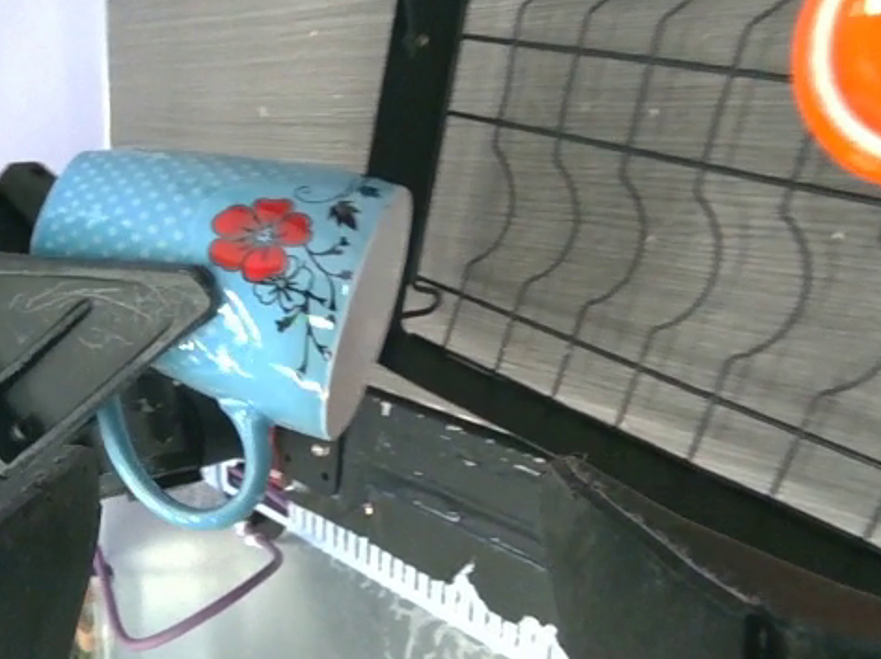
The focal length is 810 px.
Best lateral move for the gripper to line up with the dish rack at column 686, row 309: right.
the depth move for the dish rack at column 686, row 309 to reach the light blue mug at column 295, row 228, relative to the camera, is closer
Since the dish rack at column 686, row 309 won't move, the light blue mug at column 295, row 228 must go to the right in the image to meet it.
